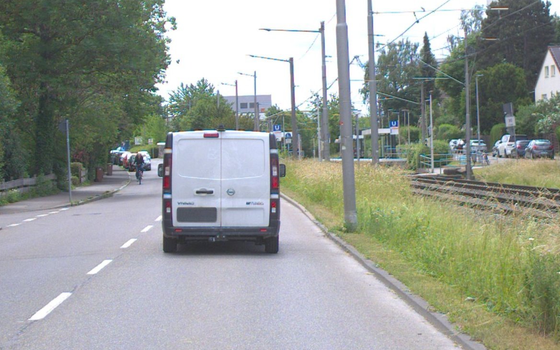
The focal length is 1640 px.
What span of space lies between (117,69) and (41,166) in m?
8.40

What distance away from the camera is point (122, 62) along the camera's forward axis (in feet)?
234

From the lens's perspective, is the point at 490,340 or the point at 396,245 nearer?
the point at 490,340

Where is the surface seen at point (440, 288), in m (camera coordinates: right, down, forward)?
(1.71, 1.21, 17.63)

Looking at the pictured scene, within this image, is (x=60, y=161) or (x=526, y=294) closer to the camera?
(x=526, y=294)

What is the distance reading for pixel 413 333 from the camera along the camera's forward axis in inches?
570

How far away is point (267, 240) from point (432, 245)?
325cm

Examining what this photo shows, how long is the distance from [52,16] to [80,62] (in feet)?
14.1

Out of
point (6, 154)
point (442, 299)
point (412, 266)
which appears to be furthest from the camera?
point (6, 154)

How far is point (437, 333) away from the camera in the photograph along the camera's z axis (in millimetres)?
14416

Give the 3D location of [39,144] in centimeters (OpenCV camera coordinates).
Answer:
(-971, -120, 6608)

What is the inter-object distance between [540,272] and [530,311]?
0.34 metres

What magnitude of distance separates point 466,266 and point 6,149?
3901 centimetres

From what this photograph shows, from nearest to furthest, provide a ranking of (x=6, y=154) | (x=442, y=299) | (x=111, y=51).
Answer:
1. (x=442, y=299)
2. (x=6, y=154)
3. (x=111, y=51)

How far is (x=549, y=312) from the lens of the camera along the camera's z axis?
1313cm

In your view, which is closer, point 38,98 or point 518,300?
point 518,300

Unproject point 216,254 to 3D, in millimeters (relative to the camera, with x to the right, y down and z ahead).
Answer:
(-994, 1230, 25567)

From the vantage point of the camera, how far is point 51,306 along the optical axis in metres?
16.7

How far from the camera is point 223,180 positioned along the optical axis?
24.7 m

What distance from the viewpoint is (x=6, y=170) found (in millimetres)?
55757

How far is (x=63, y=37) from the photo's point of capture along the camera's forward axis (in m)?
70.6

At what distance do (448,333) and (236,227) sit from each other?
1048cm

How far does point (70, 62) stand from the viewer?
69930mm
